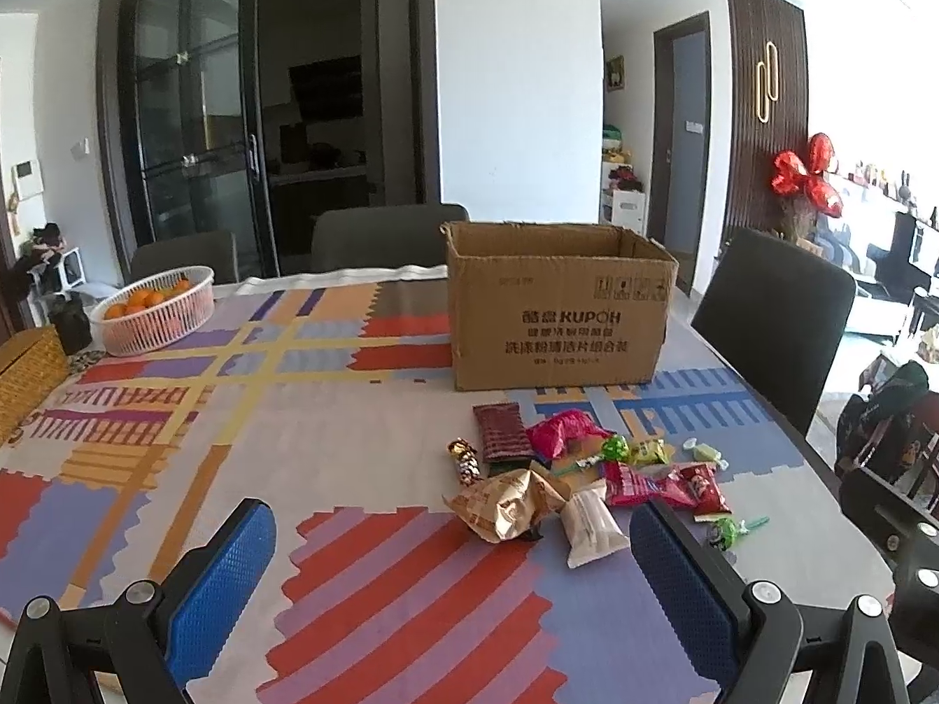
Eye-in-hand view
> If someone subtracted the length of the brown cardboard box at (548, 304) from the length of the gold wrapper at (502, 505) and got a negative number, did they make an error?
no
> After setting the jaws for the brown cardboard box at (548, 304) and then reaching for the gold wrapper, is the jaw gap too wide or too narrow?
too wide
